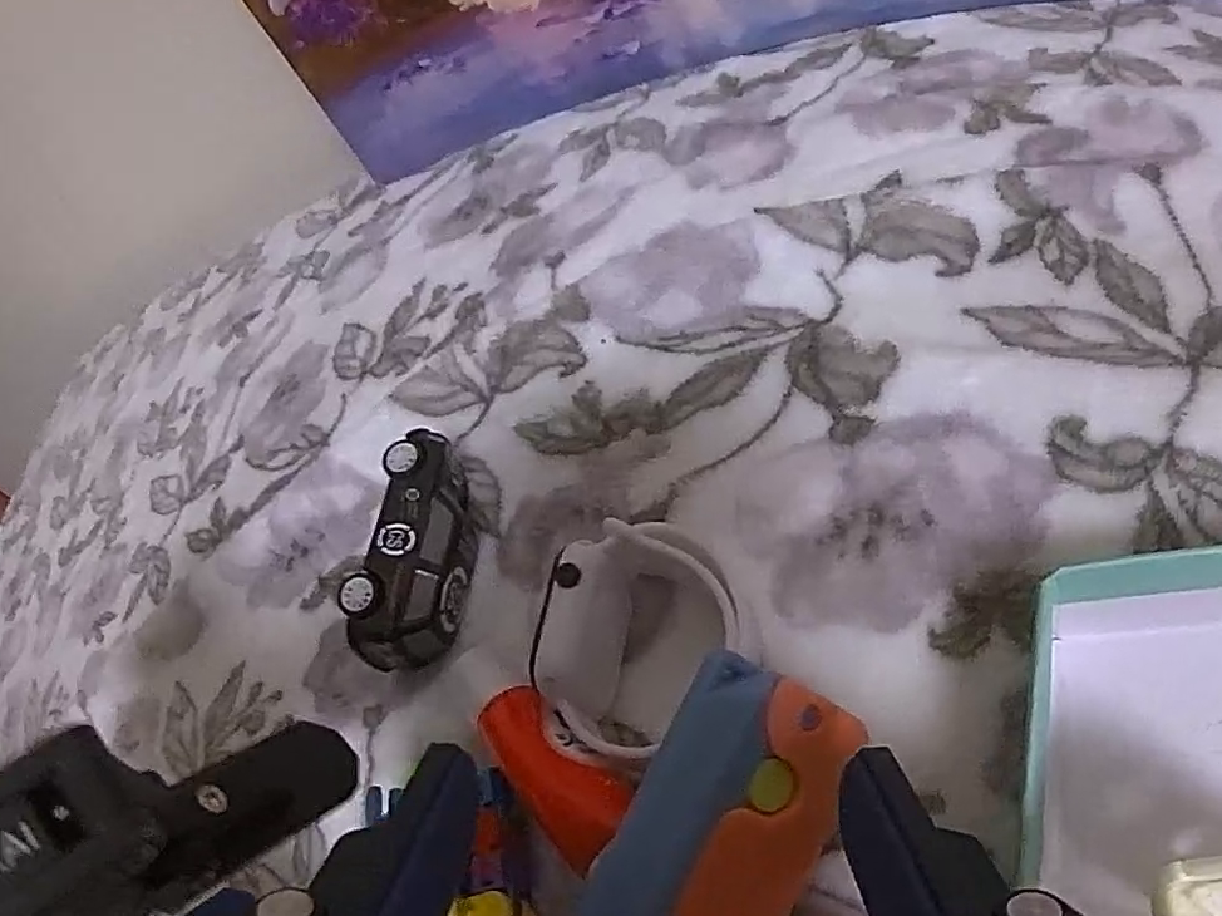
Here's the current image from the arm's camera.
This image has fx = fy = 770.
Operator: How far from the black toy car at pixel x=412, y=550 is the floral blanket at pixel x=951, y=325?
Options: 6 inches | 11 inches | 20 inches
Robot: 6 inches
Operator: How far from the blue-and-orange toy at pixel x=710, y=852 is the teal-rimmed tray at pixel x=1043, y=675?
Options: 12 inches | 7 inches | 3 inches | 4 inches
Robot: 3 inches
Operator: More than 2 inches wide: is that true of the black toy car?
Options: Yes | No
Robot: No
